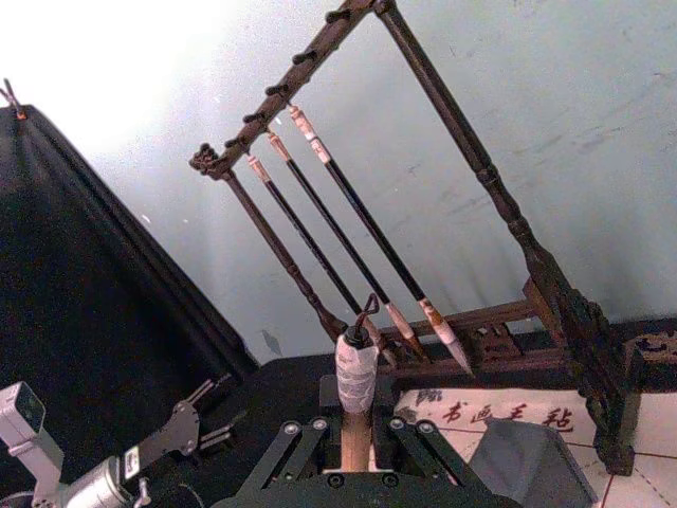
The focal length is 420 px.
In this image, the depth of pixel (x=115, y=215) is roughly 0.983 meters.
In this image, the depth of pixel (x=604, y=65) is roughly 0.285 meters.
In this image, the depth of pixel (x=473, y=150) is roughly 0.259 meters.
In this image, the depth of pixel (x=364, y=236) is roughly 0.542 meters.
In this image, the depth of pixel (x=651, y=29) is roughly 0.261 meters.
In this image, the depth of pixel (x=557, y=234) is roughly 0.376 meters.
